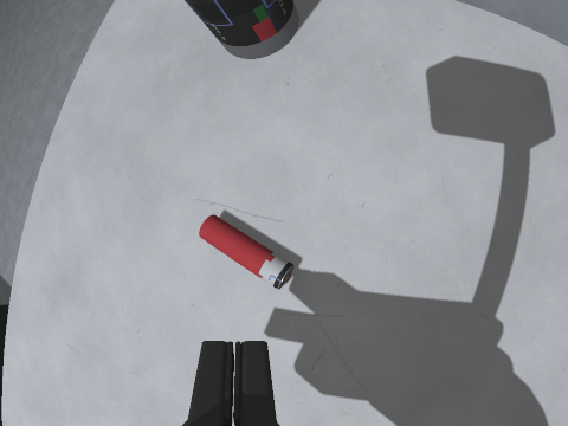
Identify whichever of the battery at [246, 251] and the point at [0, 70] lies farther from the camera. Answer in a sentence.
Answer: The point at [0, 70] lies farther out.
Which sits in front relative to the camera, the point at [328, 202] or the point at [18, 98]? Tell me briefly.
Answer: The point at [328, 202].
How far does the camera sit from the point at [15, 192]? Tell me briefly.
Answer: Maybe 113.7cm.
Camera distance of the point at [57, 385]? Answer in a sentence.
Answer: It's 20.2cm away.
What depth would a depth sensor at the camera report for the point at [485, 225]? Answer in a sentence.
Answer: I'd estimate 14.4cm.
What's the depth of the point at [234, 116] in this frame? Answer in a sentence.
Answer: The depth is 18.2cm.
